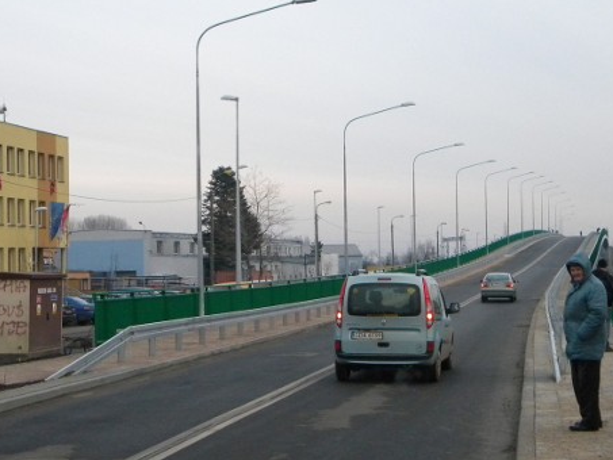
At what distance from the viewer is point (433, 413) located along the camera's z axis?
46.3 ft

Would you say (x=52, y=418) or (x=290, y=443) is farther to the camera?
(x=52, y=418)

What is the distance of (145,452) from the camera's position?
10986 millimetres

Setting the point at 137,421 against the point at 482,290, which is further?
the point at 482,290

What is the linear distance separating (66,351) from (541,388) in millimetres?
12821

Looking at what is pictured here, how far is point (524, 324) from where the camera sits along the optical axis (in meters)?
35.3

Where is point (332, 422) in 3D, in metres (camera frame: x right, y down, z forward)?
(0.31, 2.29, 13.16)

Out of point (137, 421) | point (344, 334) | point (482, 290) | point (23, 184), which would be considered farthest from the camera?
point (23, 184)

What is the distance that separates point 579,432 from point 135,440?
4.66m

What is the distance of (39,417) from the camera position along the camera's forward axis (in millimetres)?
14123

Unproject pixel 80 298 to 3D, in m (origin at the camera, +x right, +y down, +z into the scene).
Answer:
(-10.82, 3.27, 52.99)

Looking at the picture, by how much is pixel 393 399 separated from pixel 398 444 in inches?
164

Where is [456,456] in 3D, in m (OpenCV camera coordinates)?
(1.46, 2.20, 10.76)

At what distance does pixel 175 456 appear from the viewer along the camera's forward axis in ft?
35.2

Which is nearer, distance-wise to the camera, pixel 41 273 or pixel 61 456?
pixel 61 456

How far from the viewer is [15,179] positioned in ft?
220

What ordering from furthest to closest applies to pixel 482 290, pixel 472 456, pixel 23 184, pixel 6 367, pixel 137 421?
pixel 23 184
pixel 482 290
pixel 6 367
pixel 137 421
pixel 472 456

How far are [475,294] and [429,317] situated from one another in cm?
4141

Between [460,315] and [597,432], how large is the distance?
29.1 metres

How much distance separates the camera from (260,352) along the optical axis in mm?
25141

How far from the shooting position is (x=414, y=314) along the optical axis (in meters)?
17.8

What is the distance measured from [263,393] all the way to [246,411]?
2.26 metres

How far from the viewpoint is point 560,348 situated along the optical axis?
17684 millimetres
